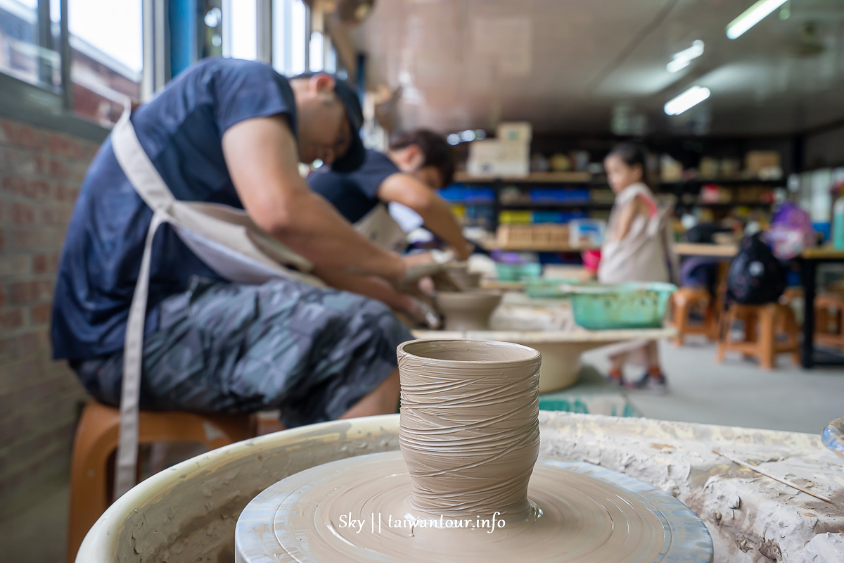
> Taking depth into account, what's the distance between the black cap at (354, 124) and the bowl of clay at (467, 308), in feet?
1.7
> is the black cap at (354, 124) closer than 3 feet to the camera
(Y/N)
N.
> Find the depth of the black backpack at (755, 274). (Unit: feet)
12.6
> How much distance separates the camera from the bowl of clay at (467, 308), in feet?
5.6
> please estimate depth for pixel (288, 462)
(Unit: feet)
3.3
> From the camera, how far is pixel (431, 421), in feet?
2.9
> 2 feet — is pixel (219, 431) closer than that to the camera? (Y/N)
N.
